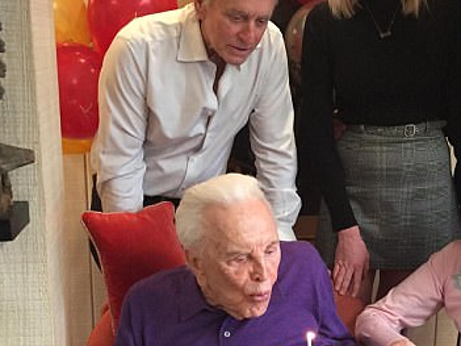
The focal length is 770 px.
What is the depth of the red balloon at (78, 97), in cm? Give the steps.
Edge pixels: (78, 44), (78, 139)
True size ≈ 29.5 cm
Size in pixels = 139 − 44 = 95 px
Depth = focal length × true size ÷ size in pixels = 770 × 29.5 ÷ 95 = 239.1 cm
